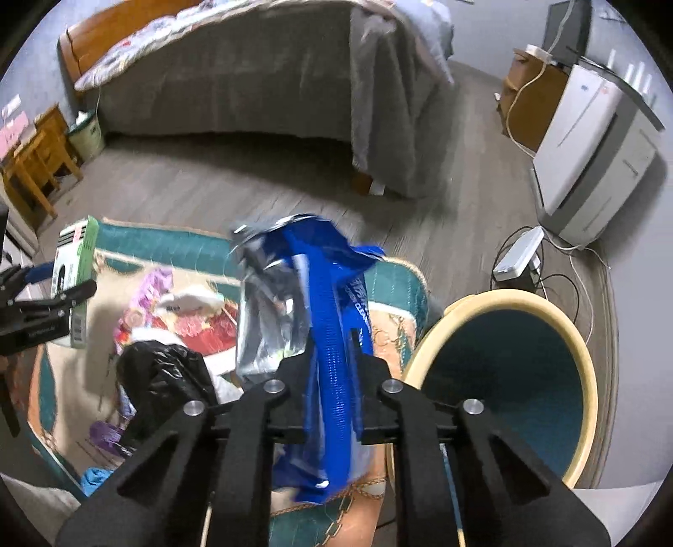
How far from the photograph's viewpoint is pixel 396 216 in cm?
61.9

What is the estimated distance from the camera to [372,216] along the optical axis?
616mm

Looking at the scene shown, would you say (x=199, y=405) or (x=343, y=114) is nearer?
(x=199, y=405)

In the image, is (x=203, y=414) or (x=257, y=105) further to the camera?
(x=257, y=105)

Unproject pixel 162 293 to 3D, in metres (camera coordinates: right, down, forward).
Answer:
(-0.173, 0.018, 0.222)

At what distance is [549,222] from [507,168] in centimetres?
30.7

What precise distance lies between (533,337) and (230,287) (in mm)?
341

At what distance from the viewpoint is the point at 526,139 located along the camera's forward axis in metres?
0.89

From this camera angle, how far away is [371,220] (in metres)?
0.61

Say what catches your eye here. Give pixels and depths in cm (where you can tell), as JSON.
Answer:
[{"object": "white appliance", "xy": [589, 152]}, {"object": "small bin", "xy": [86, 135]}, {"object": "grey bed", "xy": [253, 76], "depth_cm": 47.1}, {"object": "black bag", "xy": [164, 379], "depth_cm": 13.0}, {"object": "power strip", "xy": [517, 257], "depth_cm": 48.9}]

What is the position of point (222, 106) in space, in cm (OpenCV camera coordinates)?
(-31.5, -48.2, 57.4)

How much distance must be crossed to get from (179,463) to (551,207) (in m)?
0.95

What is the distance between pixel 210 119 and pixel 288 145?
275 mm

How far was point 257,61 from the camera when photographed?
43.7 cm

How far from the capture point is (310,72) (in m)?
0.42

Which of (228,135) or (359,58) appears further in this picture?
(228,135)

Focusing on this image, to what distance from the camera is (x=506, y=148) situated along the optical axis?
0.88m

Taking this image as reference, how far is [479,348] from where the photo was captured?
0.884 ft
